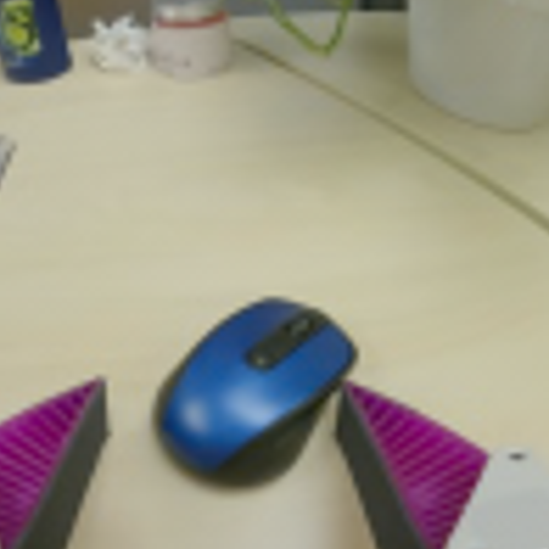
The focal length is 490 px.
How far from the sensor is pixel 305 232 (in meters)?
0.284

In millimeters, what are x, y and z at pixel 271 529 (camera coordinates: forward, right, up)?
(178, 2, -103)

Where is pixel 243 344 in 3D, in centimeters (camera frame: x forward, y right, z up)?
(19.0, -1.2, -2.7)

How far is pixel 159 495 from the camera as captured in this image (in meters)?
0.185

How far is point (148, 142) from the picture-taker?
338 mm

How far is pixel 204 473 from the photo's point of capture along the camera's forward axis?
0.176 m

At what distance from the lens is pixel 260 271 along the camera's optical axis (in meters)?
0.264

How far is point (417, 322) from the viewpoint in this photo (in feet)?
0.800

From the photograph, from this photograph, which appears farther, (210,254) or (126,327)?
(210,254)

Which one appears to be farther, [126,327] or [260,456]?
[126,327]

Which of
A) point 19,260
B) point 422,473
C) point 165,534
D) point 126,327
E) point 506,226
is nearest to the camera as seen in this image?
point 422,473

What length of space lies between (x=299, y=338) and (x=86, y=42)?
0.438 metres

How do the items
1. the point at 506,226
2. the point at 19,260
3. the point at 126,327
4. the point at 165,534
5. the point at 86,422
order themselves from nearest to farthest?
the point at 86,422 < the point at 165,534 < the point at 126,327 < the point at 19,260 < the point at 506,226

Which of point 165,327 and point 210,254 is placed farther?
point 210,254

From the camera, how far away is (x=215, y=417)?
0.567 ft

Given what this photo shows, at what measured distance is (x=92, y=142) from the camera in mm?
337

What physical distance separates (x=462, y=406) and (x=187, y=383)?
12.7 centimetres

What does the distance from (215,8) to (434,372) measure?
0.325 m

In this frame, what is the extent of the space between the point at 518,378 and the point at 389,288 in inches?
3.37

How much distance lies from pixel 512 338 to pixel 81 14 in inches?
23.66

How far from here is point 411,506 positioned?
96mm

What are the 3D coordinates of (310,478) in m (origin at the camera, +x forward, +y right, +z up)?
(0.193, 0.017, -0.086)

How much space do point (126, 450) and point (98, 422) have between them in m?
0.053
